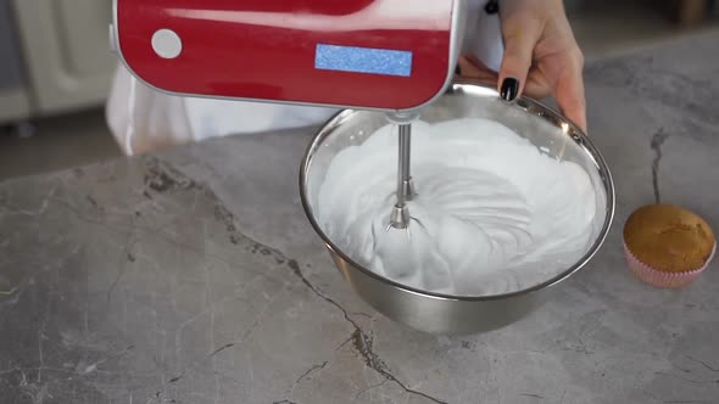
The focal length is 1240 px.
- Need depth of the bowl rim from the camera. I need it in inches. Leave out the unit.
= 38.8
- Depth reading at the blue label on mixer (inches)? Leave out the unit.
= 30.3
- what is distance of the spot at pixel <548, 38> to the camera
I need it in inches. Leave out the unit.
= 41.5
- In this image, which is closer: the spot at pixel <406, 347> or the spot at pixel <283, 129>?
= spot at pixel <406, 347>
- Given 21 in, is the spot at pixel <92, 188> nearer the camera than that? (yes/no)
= no
